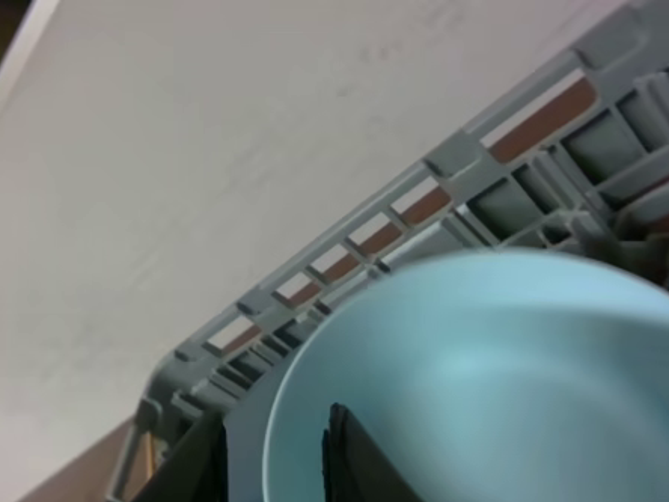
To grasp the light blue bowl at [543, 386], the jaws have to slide right.
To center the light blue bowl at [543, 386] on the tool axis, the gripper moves 83 mm to the right and 21 mm down.
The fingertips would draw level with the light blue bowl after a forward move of 46 mm.
